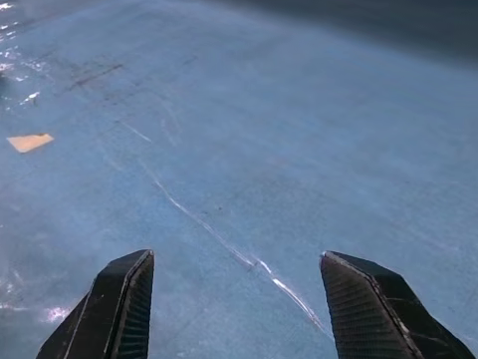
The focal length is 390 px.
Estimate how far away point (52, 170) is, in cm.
25.0
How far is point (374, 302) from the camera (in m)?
0.08
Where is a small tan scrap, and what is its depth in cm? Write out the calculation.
Location: (30, 143)
Edge pixels: (12, 145), (53, 140)
Apparent span = √((53 - 12)² + (145 - 140)²) = 41 px
True span ≈ 3.0 cm
Distance = focal length · true span / apparent span = 390 · 3.0 / 41 = 28.5 cm
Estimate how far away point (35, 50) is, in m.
0.40
